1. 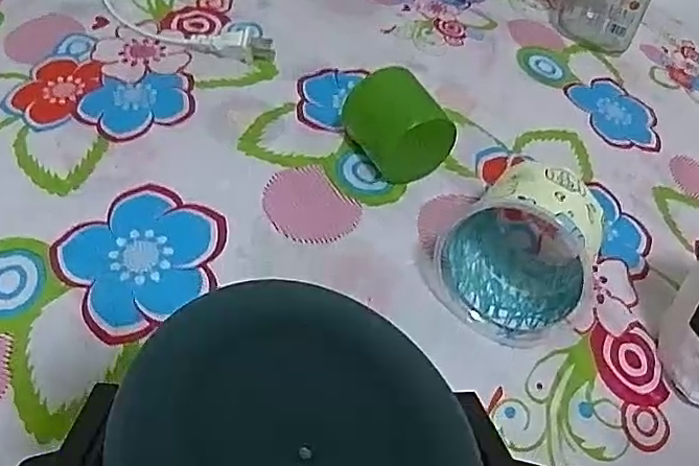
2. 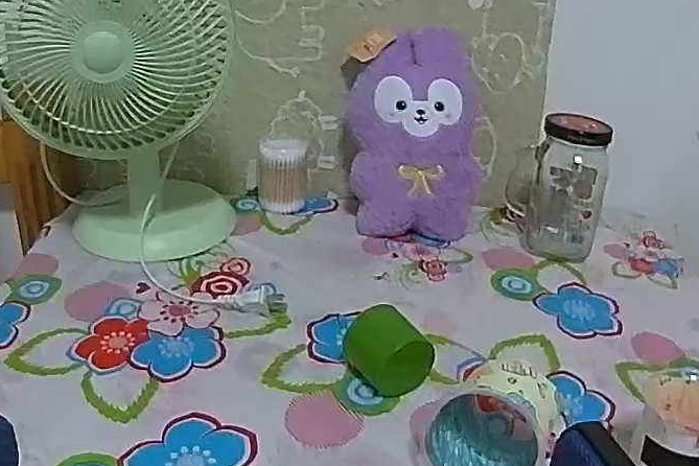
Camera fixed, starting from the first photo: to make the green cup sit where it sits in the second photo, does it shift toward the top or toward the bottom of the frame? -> toward the bottom
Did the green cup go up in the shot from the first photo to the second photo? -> no
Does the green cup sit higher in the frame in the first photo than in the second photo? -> yes
